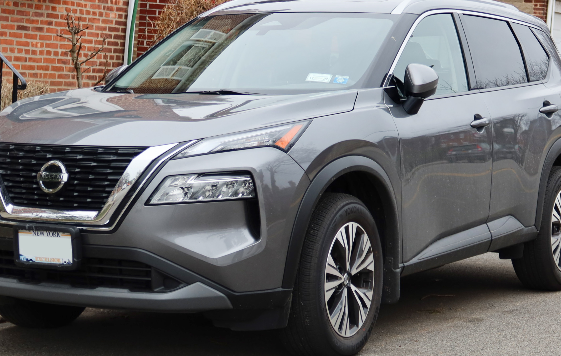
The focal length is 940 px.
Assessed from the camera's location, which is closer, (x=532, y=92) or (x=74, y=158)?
(x=74, y=158)

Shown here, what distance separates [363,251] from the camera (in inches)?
185

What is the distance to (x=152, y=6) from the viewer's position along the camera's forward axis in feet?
45.3

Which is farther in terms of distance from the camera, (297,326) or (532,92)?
(532,92)

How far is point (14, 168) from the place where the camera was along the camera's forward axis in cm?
434

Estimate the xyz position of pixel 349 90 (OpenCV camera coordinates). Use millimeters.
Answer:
(362, -457, 4901)

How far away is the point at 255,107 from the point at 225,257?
79cm

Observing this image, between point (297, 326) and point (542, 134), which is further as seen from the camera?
point (542, 134)

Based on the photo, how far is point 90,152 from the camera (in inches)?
163

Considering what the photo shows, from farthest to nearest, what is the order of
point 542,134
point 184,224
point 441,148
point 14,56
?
point 14,56 > point 542,134 > point 441,148 > point 184,224

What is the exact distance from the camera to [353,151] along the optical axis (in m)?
4.61

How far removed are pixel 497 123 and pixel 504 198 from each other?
48cm

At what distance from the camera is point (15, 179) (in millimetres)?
4326

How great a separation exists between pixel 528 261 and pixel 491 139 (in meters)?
1.23

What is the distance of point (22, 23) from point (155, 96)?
7072mm

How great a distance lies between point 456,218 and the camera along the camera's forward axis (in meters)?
5.43

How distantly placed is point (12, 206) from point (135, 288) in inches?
27.6

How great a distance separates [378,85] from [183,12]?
8.20 metres

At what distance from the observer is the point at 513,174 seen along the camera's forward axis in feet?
19.5

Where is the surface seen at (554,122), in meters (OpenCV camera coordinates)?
(1.87, -0.38, 6.41)

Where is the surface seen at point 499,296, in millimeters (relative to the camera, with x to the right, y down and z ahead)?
(1518, 825, 6523)

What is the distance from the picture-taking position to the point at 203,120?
14.0 feet

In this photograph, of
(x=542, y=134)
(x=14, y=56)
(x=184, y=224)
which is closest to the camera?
(x=184, y=224)
